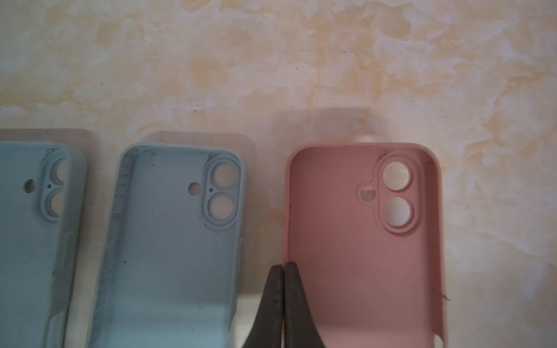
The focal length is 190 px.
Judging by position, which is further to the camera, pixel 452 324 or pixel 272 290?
pixel 452 324

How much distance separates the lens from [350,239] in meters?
0.10

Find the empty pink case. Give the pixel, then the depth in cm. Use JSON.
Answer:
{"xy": [361, 271], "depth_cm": 9.9}

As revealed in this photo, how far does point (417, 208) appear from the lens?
0.327 feet

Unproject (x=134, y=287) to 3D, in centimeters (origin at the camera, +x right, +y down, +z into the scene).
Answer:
(-8.4, 6.6, 11.2)

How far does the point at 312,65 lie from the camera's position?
13.7cm

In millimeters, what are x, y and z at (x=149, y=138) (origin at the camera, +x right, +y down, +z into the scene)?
(-85, -16, 125)

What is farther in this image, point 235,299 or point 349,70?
point 349,70

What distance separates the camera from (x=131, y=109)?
5.02 inches

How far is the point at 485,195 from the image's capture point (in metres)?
0.13

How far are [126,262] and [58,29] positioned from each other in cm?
15.5

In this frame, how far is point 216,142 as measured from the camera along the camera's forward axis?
0.13 m

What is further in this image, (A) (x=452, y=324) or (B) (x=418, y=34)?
(B) (x=418, y=34)

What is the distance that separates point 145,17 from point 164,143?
0.09m

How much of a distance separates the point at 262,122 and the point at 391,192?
0.280ft

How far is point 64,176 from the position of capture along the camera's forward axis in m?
0.12

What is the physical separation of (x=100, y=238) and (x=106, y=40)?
123 mm

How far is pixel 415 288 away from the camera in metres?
0.10
